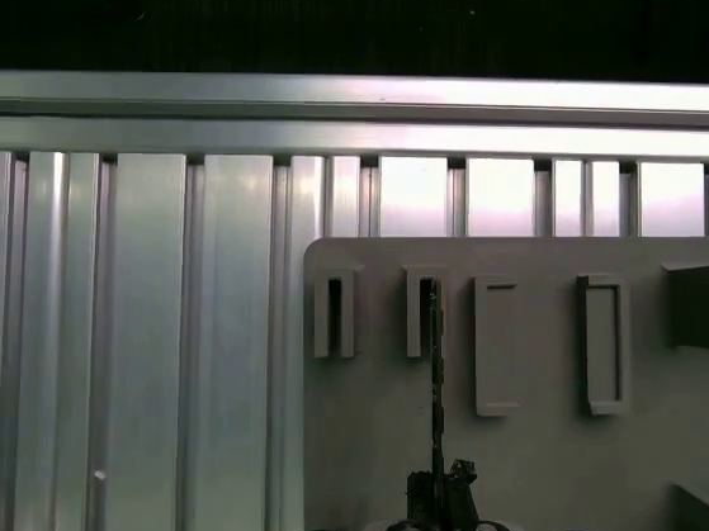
1. Looking at this picture, how long is the grey holder block @ <604, 313>? Tell me briefly.
It's 0.057 metres long.
2. What width must the gripper clear to close on the grey holder block @ <604, 313>? Tell me briefly.
Maybe 0.019 metres.
3. What's the depth to the grey holder block @ <604, 313>? Tell me briefly.
Approximately 0.210 metres.
